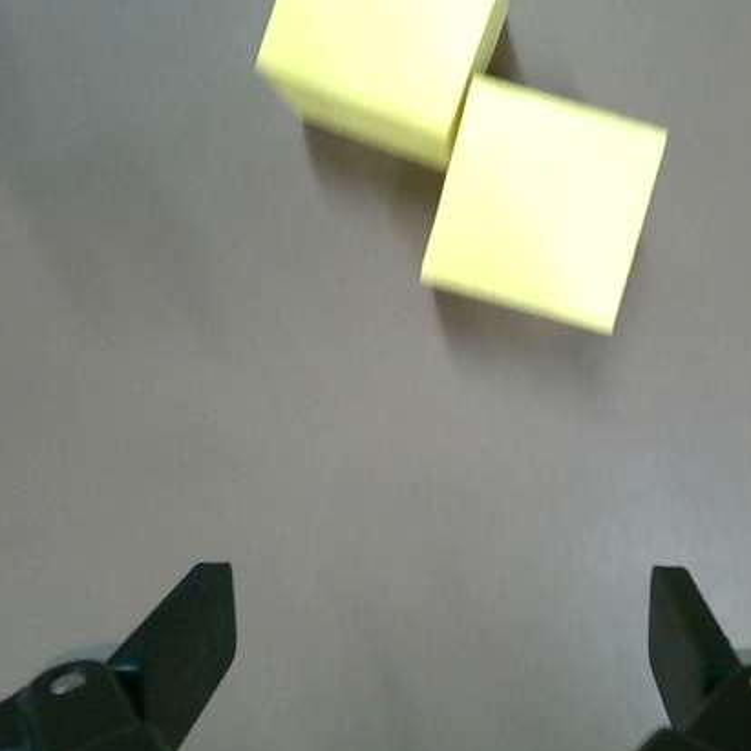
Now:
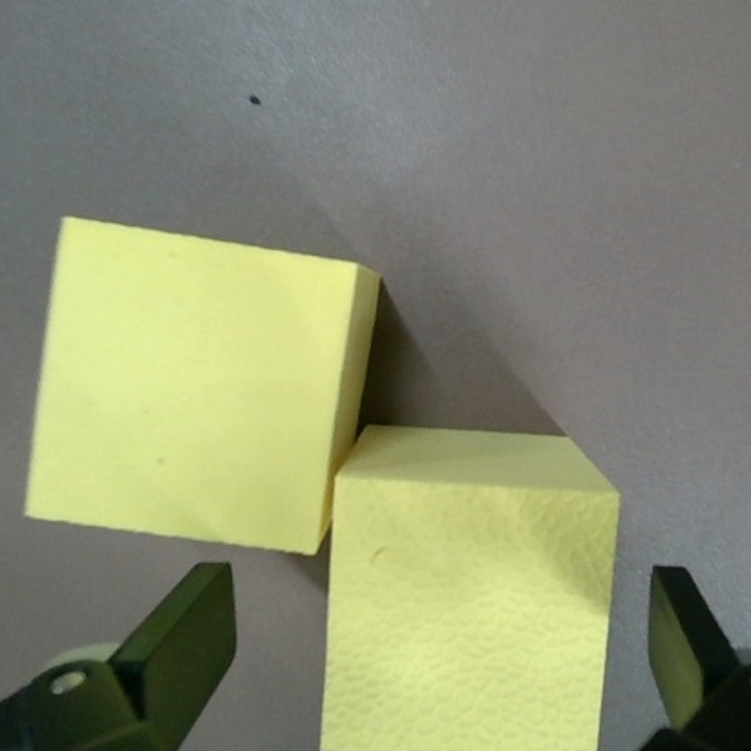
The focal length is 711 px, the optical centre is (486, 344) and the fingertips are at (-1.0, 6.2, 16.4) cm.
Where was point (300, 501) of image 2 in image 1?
[449, 81]
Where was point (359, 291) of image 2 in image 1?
out of view
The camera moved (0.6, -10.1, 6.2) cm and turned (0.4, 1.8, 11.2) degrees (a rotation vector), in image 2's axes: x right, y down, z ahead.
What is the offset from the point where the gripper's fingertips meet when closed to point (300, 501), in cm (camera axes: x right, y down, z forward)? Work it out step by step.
In image 1: (449, 81)
Lens distortion: small
Corrected for the turn = (449, 81) rotated by (-0.4, -1.8, -11.2) degrees = (377, 100)
Parallax in y = 100 − 501 = -401 px
Pixels from centre = 100 − 344 = -244 px
Depth = (focal length × move down − pixels from centre × move ahead) ÷ parallax = (711 × (-10.1) − (-244) × 6.2) ÷ (-401) = (-7181.1 − (-1512.8)) ÷ (-401) = -5668.3 ÷ (-401) = 14.1 cm
Right of the camera = (x − centre x) × depth ÷ focal length = (300 − 486) × 14.1 ÷ 711 = -3.7 cm
Down from the camera = (y − centre y) × depth ÷ focal length = (501 − 344) × 14.1 ÷ 711 = 3.1 cm
Offset = (right, down, depth) − fingertips = (-3.7, 3.1, 14.1) − (-1.0, 6.2, 16.4) = (-2.7, -3.1, -2.3) cm
Between the fingers? no
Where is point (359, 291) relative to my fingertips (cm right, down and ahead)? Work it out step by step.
In image 1: out of view, so can't triangulate
Estimated depth ≈ 15.9 cm
Right of the camera = (x − centre x) × depth ÷ focal length = (359 − 486) × 15.9 ÷ 711 = -2.8 cm
Down from the camera = (y − centre y) × depth ÷ focal length = (291 − 344) × 15.9 ÷ 711 = -1.2 cm
Offset = (right, down, depth) − fingertips = (-2.8, -1.2, 15.9) − (-1.0, 6.2, 16.4) = (-1.8, -7.4, -0.5) cm
Between the fingers? no
